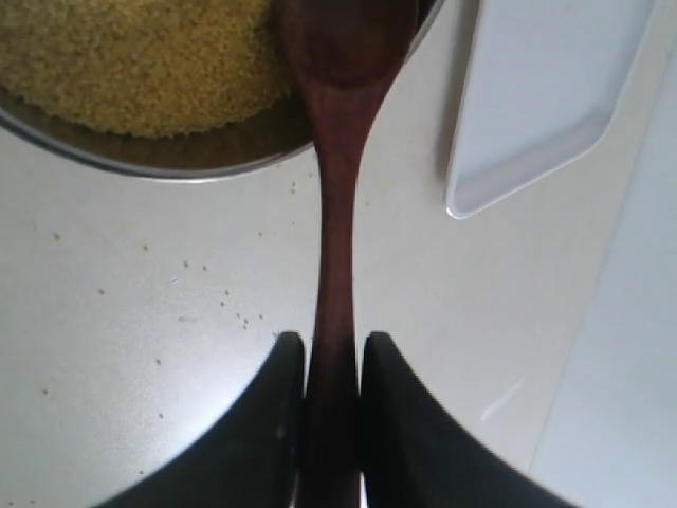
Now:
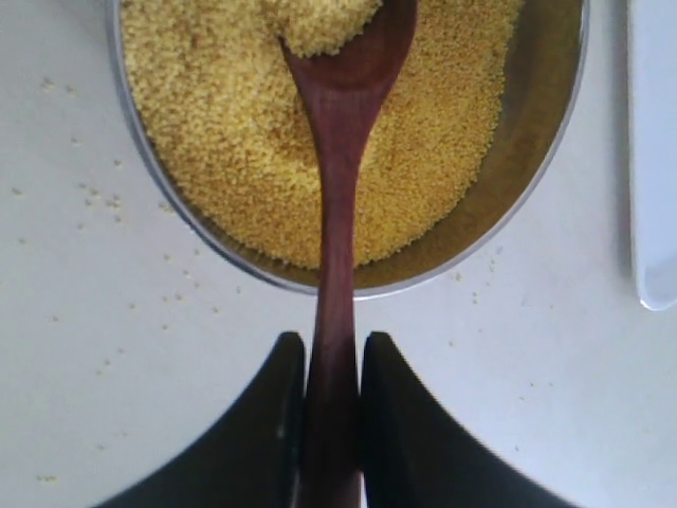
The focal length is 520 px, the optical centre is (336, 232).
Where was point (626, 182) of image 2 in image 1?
[458, 86]
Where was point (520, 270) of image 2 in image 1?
hidden
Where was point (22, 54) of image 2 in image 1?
out of view
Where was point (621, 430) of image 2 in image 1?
[412, 320]
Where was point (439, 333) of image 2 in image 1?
[251, 224]
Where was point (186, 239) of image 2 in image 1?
out of view
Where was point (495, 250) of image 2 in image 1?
hidden
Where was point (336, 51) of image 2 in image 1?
out of view
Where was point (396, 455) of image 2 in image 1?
on the gripper
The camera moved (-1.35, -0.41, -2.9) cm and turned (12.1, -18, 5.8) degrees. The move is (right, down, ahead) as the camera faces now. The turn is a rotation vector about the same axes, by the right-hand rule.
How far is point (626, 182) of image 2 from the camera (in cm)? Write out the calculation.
Same point in image 1: (458, 86)
Lens distortion: small
With the camera's turn undone = (458, 86) rotated by (-12.1, 18, -5.8) degrees = (629, 168)
Shift in y = 168 - 182 = -14 px
Pixels from centre = 168 - 232 = -64 px
Depth = (focal length * move down - pixels from centre * move ahead) / shift = (520 * (-0.41) - (-64) * (-2.9)) / (-14) = (-213.2 - 185.6) / (-14) = -398.8 / (-14) = 28.5 cm
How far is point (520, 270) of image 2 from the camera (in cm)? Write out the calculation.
Same point in image 1: hidden, so can't triangulate
Estimated depth ≈ 27.9 cm
